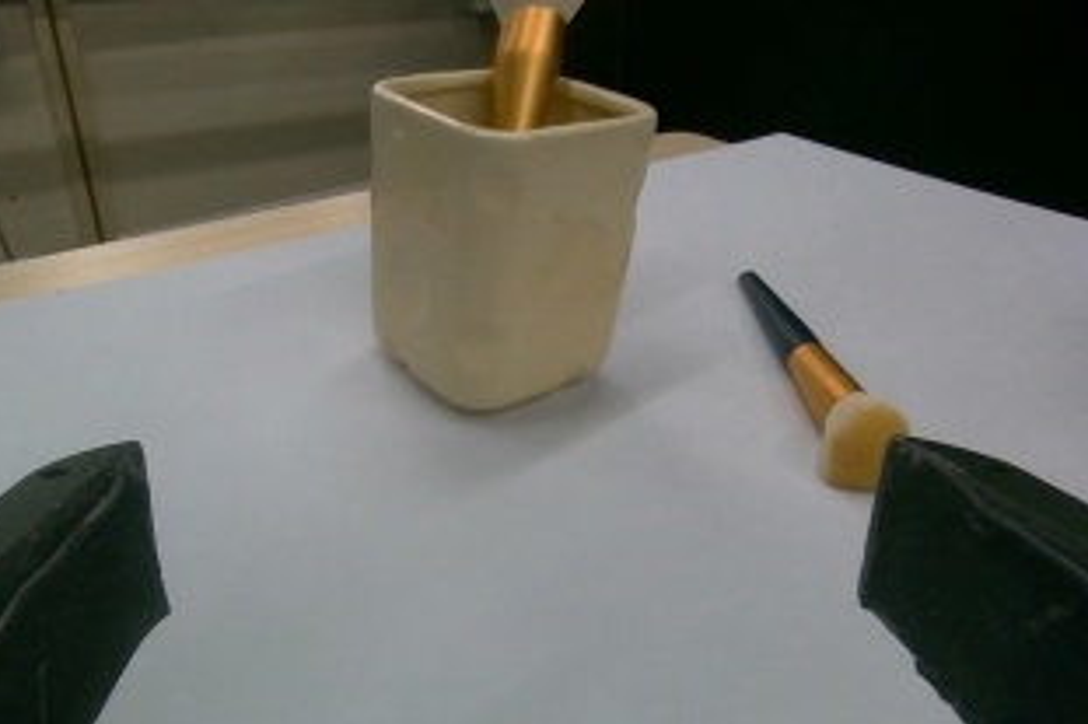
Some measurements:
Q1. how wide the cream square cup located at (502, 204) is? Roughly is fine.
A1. Approximately 10 centimeters

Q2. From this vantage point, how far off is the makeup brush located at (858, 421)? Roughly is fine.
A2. Approximately 27 centimeters

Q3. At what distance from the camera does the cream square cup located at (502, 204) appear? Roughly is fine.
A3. Approximately 24 centimeters

